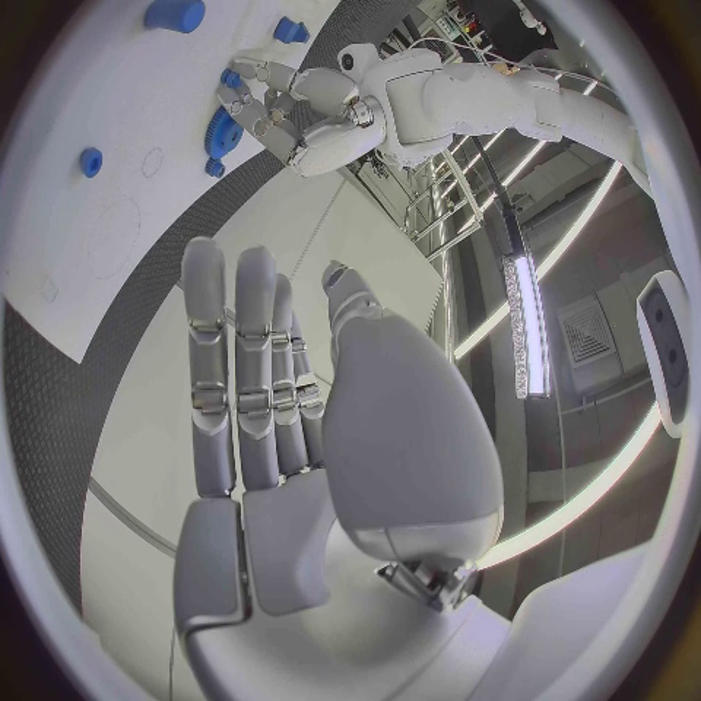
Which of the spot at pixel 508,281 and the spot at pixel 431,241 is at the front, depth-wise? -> spot at pixel 508,281
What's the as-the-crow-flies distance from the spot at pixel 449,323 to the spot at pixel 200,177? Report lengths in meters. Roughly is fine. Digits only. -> 2.1
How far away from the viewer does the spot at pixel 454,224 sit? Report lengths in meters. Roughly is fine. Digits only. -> 2.1
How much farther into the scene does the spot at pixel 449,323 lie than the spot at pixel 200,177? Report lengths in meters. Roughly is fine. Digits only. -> 1.6
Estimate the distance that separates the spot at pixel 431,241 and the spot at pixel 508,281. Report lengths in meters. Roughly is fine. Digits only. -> 1.8
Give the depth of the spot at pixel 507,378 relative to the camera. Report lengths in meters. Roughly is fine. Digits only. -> 1.4
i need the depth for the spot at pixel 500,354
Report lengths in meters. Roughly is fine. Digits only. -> 1.5
